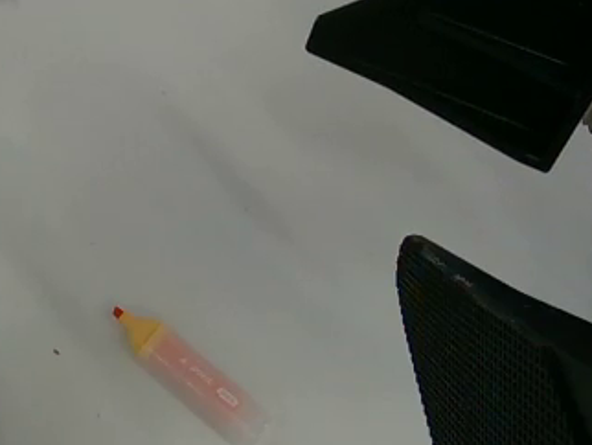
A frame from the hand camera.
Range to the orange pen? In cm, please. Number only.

38.9

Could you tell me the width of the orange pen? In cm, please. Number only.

2.5

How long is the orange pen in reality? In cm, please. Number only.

10.3

